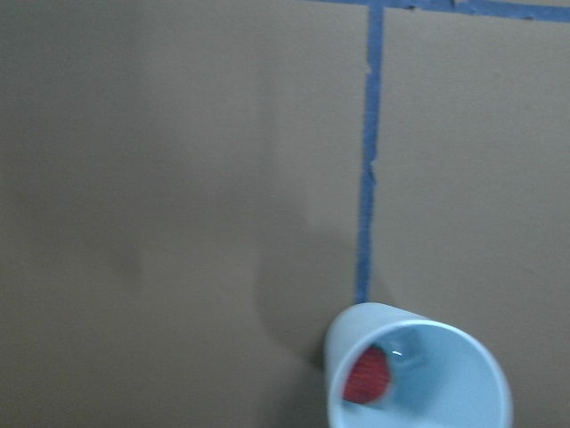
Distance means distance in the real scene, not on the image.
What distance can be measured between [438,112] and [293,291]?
14.4 centimetres

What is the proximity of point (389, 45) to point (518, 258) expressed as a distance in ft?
0.515

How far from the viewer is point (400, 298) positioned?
0.261m

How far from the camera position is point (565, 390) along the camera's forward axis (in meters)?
0.265

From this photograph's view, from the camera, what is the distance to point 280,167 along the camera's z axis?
0.258 metres

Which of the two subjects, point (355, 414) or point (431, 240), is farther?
point (431, 240)

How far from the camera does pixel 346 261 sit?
0.260m

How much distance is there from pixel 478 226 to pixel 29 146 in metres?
0.282

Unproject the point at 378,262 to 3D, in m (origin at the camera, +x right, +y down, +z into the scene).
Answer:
(0.059, 0.029, 0.260)

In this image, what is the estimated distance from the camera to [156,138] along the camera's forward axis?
10.02 inches

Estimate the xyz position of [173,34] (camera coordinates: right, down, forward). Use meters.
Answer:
(-0.069, -0.112, 0.254)

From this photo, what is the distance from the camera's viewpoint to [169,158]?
0.255 meters

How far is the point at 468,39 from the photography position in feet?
0.855

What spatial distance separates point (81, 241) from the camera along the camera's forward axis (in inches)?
9.98

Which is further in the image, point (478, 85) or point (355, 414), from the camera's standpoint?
point (478, 85)

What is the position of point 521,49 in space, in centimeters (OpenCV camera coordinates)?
(15.0, -10.6, 26.2)

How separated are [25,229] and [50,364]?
84 mm

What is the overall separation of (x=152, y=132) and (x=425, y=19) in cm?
18.4

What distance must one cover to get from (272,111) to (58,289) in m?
0.171

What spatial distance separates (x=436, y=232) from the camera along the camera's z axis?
0.858ft
